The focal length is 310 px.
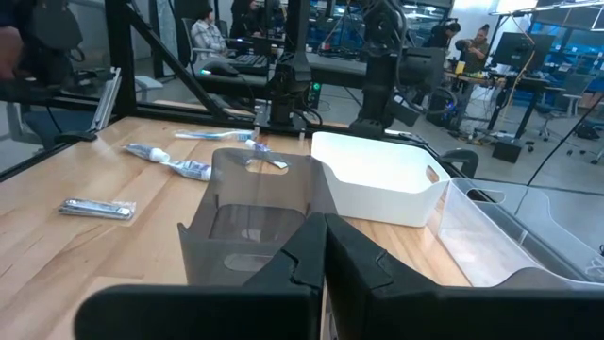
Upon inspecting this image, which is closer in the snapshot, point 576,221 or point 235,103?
point 235,103

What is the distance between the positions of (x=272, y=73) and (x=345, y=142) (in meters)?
0.293

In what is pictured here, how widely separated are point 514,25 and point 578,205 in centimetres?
223.1

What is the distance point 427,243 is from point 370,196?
98mm

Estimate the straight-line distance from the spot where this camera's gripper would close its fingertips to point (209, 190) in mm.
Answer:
293

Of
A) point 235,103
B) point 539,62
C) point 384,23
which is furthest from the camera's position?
point 539,62

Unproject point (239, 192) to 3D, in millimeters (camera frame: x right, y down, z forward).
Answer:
(-83, 29, 423)

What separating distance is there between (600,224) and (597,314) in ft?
11.935

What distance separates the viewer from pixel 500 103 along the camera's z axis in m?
3.947

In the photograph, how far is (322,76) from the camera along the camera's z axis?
40.69 inches

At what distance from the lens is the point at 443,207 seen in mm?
463

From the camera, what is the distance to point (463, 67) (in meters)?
3.971

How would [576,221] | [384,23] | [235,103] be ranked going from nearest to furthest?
[384,23]
[235,103]
[576,221]

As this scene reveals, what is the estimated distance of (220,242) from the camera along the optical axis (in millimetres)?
235

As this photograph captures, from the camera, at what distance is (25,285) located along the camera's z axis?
0.267m

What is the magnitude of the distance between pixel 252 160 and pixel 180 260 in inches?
6.04

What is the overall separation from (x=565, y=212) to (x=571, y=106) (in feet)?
7.409

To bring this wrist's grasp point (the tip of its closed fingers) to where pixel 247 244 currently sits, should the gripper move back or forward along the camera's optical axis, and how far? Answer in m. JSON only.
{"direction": "forward", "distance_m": 0.129}

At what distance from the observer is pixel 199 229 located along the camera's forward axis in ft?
1.051

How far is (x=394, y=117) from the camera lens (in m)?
0.595

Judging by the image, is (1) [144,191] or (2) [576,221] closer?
(1) [144,191]

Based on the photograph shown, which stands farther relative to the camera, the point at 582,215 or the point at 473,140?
the point at 473,140

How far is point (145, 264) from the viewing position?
1.013 feet

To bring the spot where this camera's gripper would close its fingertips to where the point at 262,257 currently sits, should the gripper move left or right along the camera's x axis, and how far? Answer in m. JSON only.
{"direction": "left", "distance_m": 0.039}

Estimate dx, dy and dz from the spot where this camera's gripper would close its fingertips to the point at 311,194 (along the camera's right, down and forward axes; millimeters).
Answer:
(7, 12, 305)

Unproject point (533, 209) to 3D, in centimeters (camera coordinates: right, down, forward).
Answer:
(33.5, 5.4, 43.1)

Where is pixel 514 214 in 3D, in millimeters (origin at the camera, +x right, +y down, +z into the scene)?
(324, 65, 455)
